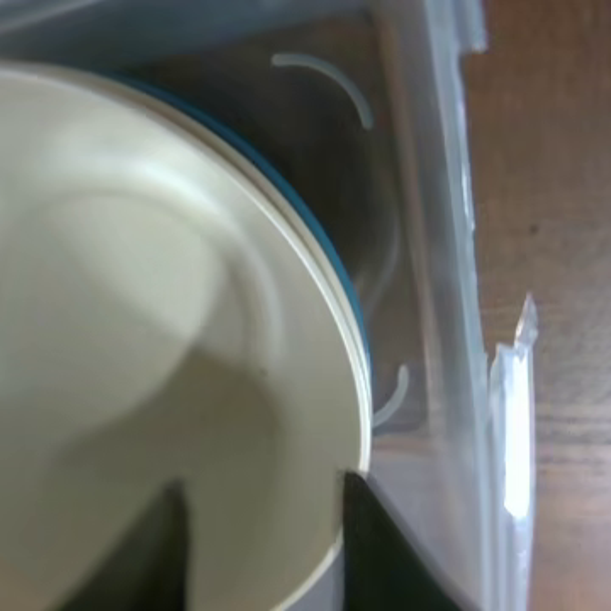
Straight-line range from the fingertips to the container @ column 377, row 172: 0.130 metres.
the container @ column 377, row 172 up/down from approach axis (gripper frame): 0.034 metres up.
